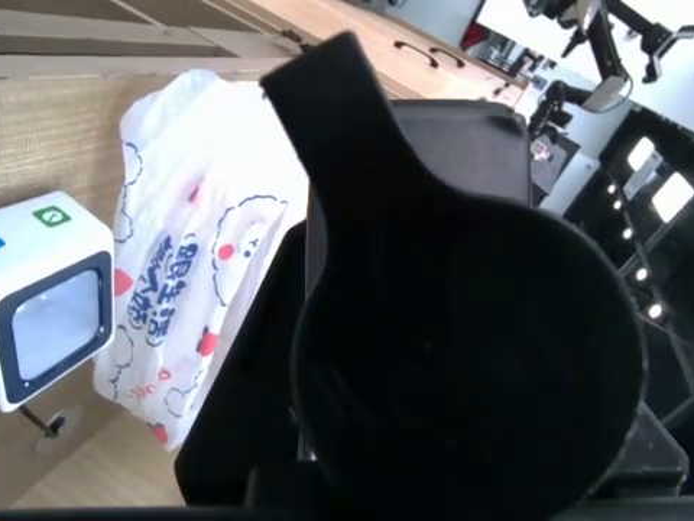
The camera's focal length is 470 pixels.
The bag at (203, 275) or the spot at (7, 229), which one's closer?
A) the spot at (7, 229)
B) the bag at (203, 275)
A)
What is the depth value of the spot at (42, 458)?
A) 373 mm
B) 265 mm
C) 525 mm
C)
Can you measure the bag at (203, 275) to the spot at (125, 220)?
A) 72 mm
B) 147 mm
A)
If you stretched a string from the spot at (130, 200) straight to the spot at (162, 458), how long would it be?
A) 251 mm
B) 418 mm
C) 694 mm
B)
